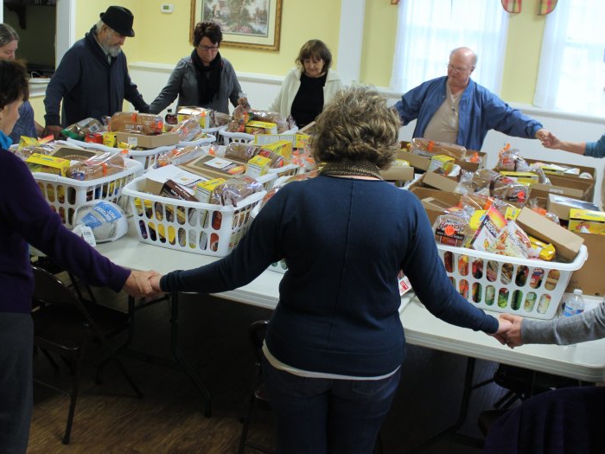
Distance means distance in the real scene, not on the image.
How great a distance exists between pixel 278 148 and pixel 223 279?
1.74m

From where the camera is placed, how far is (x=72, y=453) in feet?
8.71

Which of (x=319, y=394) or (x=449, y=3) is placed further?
(x=449, y=3)

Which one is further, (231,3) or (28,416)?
(231,3)

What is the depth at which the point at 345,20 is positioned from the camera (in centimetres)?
739

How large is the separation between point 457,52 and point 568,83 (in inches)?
111

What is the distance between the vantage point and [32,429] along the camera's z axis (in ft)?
9.20

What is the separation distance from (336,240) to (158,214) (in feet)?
4.05

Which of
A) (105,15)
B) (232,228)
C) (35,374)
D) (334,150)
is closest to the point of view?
(334,150)

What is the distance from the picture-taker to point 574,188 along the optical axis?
361 centimetres

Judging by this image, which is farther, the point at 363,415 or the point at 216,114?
the point at 216,114

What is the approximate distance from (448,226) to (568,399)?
64cm

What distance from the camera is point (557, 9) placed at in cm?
682

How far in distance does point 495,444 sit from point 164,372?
174 centimetres

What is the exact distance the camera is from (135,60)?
8553 mm

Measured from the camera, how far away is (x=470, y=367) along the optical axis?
2572 mm

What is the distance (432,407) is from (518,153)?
1.56 metres

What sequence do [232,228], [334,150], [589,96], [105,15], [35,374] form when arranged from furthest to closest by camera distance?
[589,96], [105,15], [35,374], [232,228], [334,150]

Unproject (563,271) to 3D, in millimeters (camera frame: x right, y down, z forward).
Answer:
(793, 137, 2216)

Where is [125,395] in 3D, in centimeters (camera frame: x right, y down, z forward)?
(-76, 72, 310)

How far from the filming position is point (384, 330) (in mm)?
1712

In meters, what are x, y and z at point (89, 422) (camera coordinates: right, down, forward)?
(-0.84, 0.77, 2.86)

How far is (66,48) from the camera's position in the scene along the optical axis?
7.46 meters
